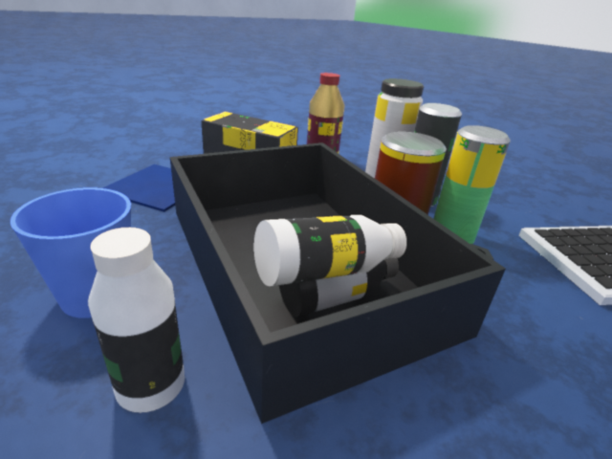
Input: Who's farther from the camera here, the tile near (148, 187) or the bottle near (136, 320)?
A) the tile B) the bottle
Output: A) the tile
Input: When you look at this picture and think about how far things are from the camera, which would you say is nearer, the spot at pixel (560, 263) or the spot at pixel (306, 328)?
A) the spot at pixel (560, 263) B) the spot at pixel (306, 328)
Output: B) the spot at pixel (306, 328)
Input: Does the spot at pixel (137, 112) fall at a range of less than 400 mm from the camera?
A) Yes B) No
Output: B) No
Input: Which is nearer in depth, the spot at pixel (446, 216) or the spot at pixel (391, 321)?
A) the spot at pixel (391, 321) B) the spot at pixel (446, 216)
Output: A) the spot at pixel (391, 321)
